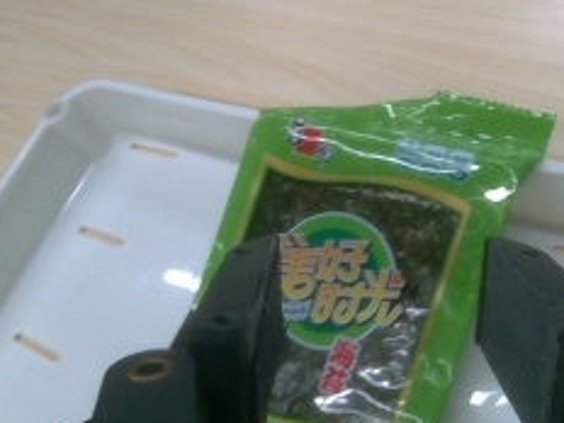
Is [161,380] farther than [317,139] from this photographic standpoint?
No

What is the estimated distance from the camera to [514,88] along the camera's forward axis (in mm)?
242

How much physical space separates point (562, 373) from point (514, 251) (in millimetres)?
26

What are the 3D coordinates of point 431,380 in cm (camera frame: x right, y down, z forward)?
(4.9, 5.6, 16.8)

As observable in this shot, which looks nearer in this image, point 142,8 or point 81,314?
point 81,314

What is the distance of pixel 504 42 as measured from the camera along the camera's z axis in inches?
10.08

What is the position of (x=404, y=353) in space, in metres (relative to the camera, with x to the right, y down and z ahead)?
(0.042, 0.048, 0.174)

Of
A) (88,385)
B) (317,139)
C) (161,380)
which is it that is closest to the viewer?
(161,380)

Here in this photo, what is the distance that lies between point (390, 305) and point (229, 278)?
4.15 inches

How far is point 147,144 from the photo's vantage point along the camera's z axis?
30.9cm

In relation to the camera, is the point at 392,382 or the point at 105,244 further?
the point at 105,244

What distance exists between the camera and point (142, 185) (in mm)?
296

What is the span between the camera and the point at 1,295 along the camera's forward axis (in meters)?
0.287

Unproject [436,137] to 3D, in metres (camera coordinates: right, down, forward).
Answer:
(0.055, -0.026, 0.185)

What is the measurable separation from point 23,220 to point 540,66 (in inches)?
10.71

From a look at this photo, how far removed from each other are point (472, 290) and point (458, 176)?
39mm

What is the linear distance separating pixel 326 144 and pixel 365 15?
0.431 ft

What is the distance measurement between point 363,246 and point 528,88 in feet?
0.396

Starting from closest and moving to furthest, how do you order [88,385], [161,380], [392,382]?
1. [161,380]
2. [392,382]
3. [88,385]

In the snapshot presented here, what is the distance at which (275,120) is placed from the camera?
218mm

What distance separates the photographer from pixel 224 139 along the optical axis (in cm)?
26.8

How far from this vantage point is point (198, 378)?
0.236ft

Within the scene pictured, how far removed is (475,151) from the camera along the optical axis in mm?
177
